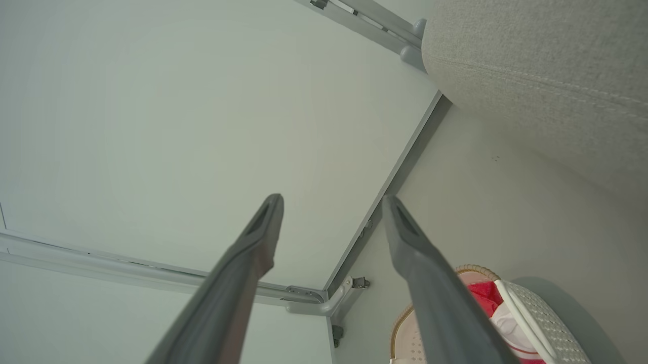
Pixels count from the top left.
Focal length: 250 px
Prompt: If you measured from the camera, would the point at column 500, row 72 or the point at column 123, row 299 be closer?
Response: the point at column 500, row 72

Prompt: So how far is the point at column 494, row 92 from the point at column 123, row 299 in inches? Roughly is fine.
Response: 40 inches

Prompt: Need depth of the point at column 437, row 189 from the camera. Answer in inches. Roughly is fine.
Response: 28 inches

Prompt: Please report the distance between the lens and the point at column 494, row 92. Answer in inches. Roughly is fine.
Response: 10 inches

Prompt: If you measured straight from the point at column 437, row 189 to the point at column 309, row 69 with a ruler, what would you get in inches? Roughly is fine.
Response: 19 inches

